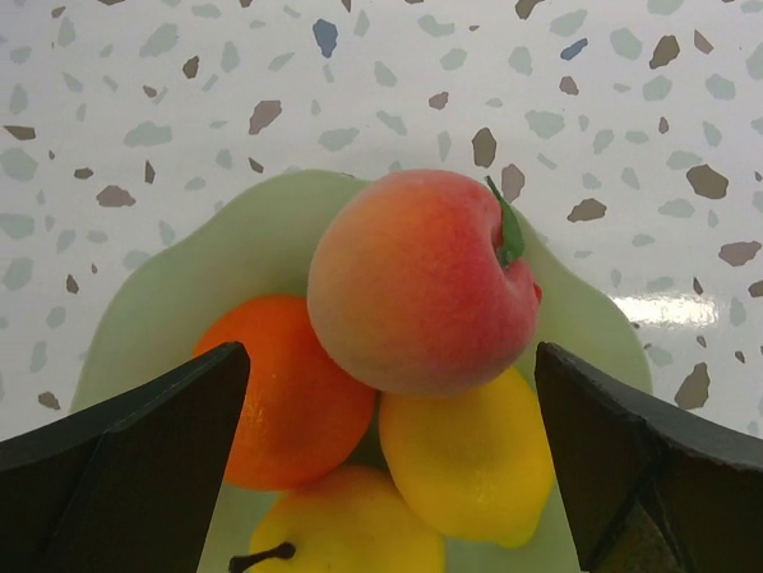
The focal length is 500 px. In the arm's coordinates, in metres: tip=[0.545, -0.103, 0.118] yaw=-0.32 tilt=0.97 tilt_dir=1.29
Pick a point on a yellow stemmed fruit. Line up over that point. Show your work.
Yellow stemmed fruit: at (345, 522)
Going straight down, the gripper lands at: (389, 352)
Gap right in the image: about -0.019 m
Gap up in the image: about -0.060 m
Image right, in the arm's axes = (cos(yaw), sin(yaw)) = (cos(-0.32), sin(-0.32)) = (0.949, -0.315)
Image up, in the arm's axes = (-sin(yaw), cos(yaw)) = (0.315, 0.949)
Move = gap right * image right + gap up * image up = -0.019 * (0.949, -0.315) + (-0.060) * (0.315, 0.949) = (-0.037, -0.051) m
New position = tip + move = (0.545, -0.103) + (-0.037, -0.051) = (0.508, -0.154) m
Length of the move = sqrt((-0.037)^2 + (-0.051)^2) = 0.063 m
Lined up before the move (within 0.02 m)? 0.063 >= 0.02, so no
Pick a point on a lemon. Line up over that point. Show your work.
Lemon: at (472, 458)
Going straight down, the gripper lands at: (389, 352)
Gap right in the image: about 0.026 m
Gap up in the image: about -0.039 m
Image right, in the arm's axes = (cos(yaw), sin(yaw)) = (cos(-0.32), sin(-0.32)) = (0.949, -0.315)
Image up, in the arm's axes = (-sin(yaw), cos(yaw)) = (0.315, 0.949)
Move = gap right * image right + gap up * image up = 0.026 * (0.949, -0.315) + (-0.039) * (0.315, 0.949) = (0.012, -0.045) m
New position = tip + move = (0.545, -0.103) + (0.012, -0.045) = (0.557, -0.148) m
Length of the move = sqrt(0.012^2 + (-0.045)^2) = 0.047 m
Lined up before the move (within 0.02 m)? 0.047 >= 0.02, so no
